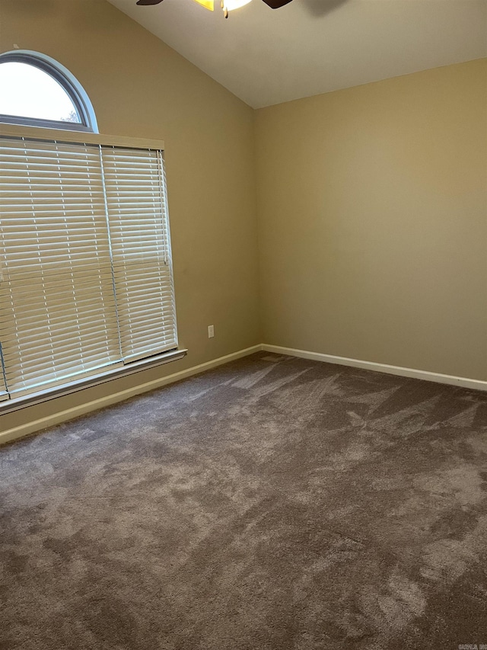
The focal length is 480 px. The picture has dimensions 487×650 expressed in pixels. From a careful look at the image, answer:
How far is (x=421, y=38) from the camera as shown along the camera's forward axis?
127 inches

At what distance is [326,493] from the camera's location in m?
2.44

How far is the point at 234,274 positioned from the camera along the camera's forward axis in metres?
4.73

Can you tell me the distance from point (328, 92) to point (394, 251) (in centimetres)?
148

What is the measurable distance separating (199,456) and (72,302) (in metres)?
1.46

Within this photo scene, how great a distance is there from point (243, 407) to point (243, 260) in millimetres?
1748

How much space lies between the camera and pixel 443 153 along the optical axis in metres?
3.61

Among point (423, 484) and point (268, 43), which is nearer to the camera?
point (423, 484)

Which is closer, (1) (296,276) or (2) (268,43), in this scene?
(2) (268,43)

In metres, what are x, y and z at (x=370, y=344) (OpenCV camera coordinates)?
(1.14, 0.17, 4.29)

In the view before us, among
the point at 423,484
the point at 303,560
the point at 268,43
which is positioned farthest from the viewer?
the point at 268,43

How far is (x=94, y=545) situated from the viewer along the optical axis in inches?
83.4

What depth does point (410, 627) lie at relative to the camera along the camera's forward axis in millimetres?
1621

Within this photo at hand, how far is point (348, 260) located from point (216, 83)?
197cm

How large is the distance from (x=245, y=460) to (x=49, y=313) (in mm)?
1684

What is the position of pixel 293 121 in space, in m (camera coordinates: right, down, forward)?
(0.46, -1.87, 4.42)

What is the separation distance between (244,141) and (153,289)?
5.89 ft

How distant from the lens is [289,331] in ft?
16.0

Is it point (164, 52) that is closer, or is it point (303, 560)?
point (303, 560)

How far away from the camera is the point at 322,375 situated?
423cm

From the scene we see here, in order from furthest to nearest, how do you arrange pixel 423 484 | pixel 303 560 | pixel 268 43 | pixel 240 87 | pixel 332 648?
pixel 240 87
pixel 268 43
pixel 423 484
pixel 303 560
pixel 332 648

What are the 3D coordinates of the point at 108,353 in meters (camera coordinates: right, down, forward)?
(-1.05, 0.22, 3.74)

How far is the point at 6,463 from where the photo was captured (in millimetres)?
2895
